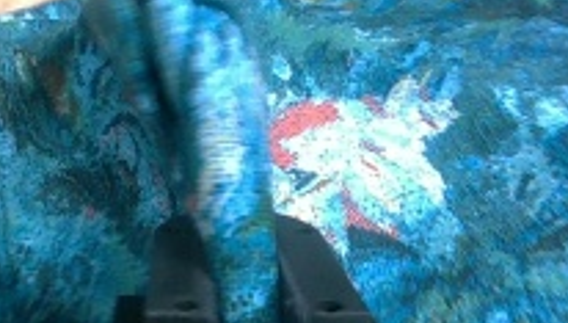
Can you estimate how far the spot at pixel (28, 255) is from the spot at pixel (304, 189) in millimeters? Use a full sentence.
The actual distance between the spot at pixel (304, 189) and the spot at pixel (28, 255) is close to 59 mm.
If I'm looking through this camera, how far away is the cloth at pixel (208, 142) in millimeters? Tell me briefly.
The depth of the cloth at pixel (208, 142) is 86 mm.
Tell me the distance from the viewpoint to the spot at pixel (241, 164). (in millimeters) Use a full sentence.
The range from the camera to the spot at pixel (241, 164) is 86 mm.
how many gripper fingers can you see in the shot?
There are two gripper fingers in view.
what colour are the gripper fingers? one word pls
Black
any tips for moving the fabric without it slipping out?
Pinch a thick fold firmly between the fingers and lift it slowly.
